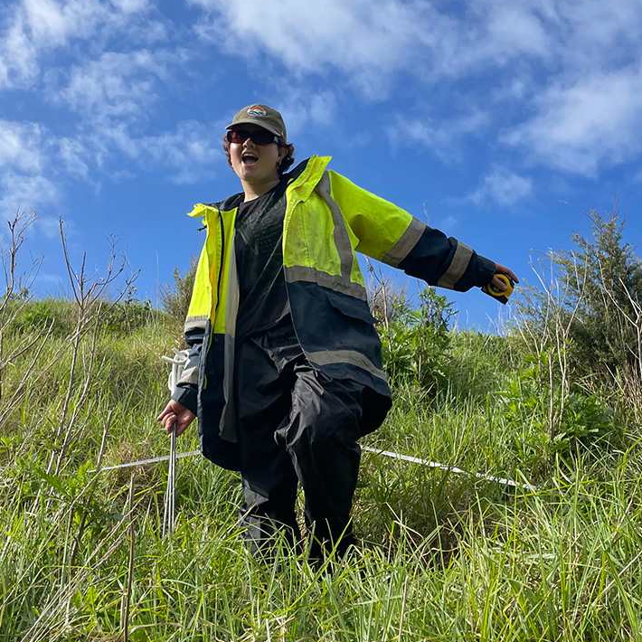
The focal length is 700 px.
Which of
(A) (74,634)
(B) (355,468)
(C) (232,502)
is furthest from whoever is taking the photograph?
(C) (232,502)

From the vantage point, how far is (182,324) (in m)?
9.60

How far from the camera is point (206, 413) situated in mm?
3790

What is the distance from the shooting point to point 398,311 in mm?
7714

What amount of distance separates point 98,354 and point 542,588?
603 cm

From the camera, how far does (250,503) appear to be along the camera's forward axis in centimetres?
378

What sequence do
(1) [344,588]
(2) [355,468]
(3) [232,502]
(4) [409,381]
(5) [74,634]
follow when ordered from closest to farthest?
(5) [74,634] → (1) [344,588] → (2) [355,468] → (3) [232,502] → (4) [409,381]

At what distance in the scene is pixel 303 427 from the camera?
325 centimetres

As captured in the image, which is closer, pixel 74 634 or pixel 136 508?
pixel 74 634

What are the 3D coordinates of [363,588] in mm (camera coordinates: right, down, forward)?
(159, 1022, 2666)

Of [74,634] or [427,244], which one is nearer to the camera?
[74,634]

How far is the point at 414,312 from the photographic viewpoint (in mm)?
6752

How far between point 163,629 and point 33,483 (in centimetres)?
141

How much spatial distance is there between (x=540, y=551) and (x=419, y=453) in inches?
82.4

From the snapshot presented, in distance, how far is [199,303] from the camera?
393cm

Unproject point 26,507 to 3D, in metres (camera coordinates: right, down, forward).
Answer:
(-1.46, 0.93, 3.34)

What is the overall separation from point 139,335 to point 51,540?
6247 millimetres

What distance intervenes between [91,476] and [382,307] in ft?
17.8

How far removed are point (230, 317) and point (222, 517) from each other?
1186mm

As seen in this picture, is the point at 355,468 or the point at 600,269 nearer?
the point at 355,468

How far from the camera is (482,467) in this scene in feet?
14.9

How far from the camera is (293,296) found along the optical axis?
351cm

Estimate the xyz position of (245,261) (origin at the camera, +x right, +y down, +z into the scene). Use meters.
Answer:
(-0.43, -0.33, 3.94)
